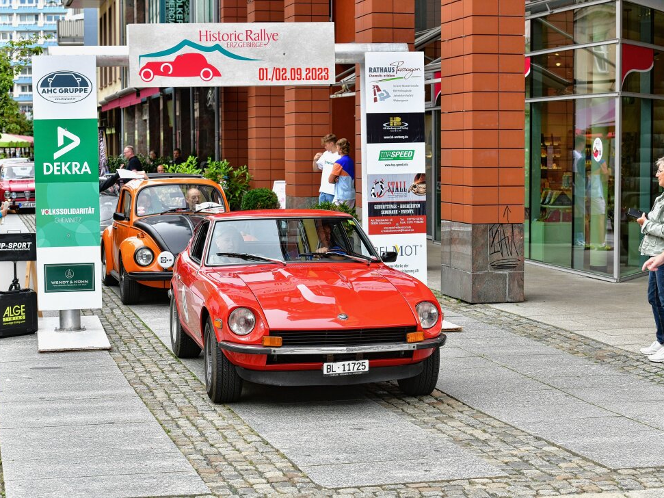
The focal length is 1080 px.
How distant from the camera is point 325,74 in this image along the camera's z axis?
11.9 meters

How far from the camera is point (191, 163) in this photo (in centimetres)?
2541

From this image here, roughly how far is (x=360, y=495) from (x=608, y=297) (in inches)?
347

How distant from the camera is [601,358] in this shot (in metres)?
10.0

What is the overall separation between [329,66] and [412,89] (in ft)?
3.16

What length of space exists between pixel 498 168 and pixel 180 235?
406cm

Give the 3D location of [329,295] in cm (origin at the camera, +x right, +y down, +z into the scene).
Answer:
(-2, 34, 805)

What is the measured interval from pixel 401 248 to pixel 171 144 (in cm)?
2536

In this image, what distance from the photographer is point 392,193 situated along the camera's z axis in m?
12.2

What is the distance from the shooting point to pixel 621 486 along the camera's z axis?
6.04 meters

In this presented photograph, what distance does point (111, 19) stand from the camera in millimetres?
54361

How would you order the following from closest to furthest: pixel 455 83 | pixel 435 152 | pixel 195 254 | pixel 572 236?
pixel 195 254
pixel 455 83
pixel 572 236
pixel 435 152

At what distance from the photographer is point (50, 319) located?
12.1m

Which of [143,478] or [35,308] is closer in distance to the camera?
[143,478]

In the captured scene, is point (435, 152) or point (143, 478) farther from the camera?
point (435, 152)

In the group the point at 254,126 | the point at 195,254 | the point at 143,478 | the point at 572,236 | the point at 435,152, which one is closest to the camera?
the point at 143,478

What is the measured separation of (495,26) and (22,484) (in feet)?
29.9

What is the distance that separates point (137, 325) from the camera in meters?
12.2

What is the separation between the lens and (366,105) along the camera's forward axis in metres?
12.0

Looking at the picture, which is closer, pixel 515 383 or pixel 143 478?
pixel 143 478

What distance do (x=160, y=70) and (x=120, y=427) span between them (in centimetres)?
510

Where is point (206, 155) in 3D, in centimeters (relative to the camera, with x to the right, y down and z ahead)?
(-354, -264, 3058)

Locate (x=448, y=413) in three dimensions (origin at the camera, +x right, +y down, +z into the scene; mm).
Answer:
(848, 1201, 7914)
